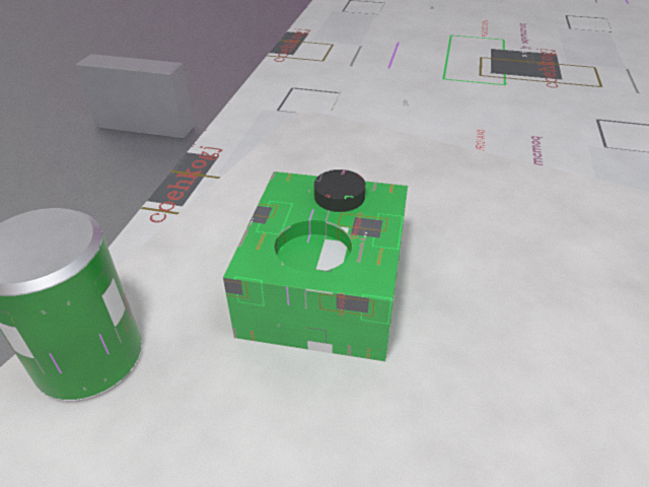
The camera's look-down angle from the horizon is 41 deg.
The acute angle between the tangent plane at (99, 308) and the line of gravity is 0 deg.
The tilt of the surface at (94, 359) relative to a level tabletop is 90 deg.
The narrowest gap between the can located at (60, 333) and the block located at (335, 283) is 7 cm.
